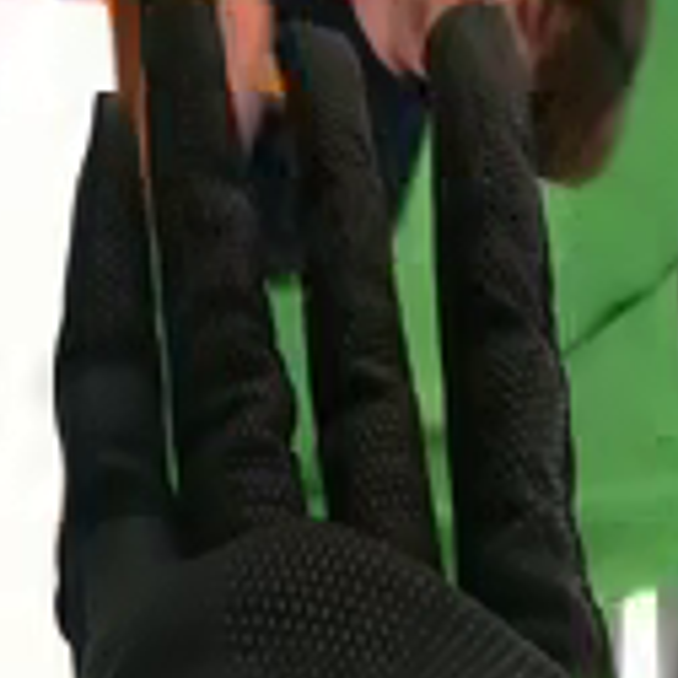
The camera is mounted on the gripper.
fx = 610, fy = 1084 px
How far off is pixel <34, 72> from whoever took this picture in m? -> About 0.3 metres
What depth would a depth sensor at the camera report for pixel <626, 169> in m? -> About 1.5 metres
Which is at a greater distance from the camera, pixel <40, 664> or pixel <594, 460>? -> Pixel <594, 460>
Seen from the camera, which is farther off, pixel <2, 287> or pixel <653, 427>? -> Pixel <653, 427>
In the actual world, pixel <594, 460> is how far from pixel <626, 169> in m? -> About 0.4 metres
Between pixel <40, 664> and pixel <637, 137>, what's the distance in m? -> About 1.5 metres
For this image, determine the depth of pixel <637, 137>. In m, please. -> About 1.5 metres
